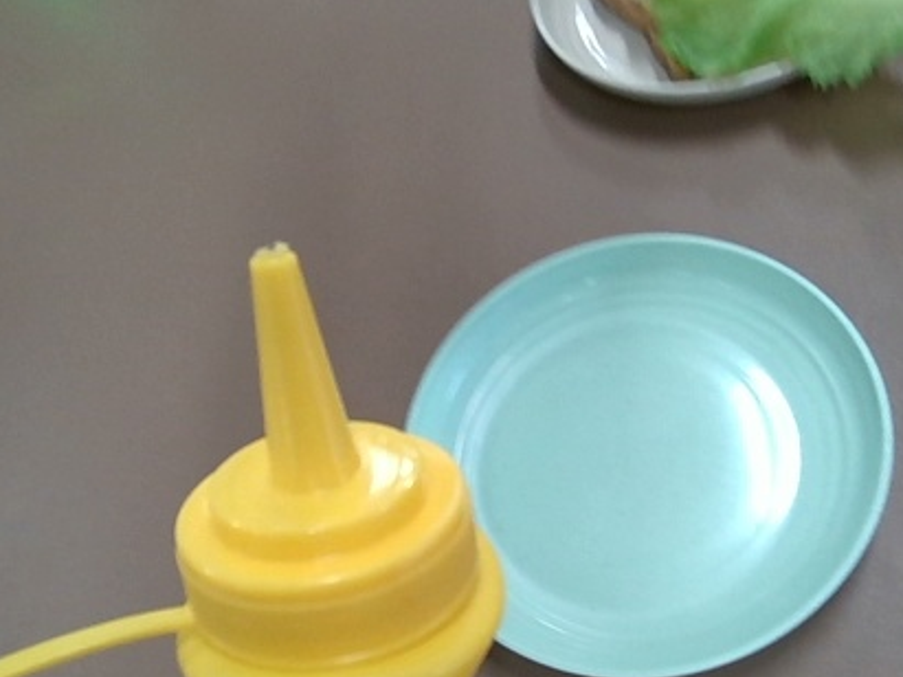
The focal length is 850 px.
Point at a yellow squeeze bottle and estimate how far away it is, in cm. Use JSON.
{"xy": [339, 568], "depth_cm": 9.7}
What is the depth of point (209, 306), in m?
0.498
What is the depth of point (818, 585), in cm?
30.9
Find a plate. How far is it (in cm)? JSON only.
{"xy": [655, 407], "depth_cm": 37.4}
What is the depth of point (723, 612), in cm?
32.4
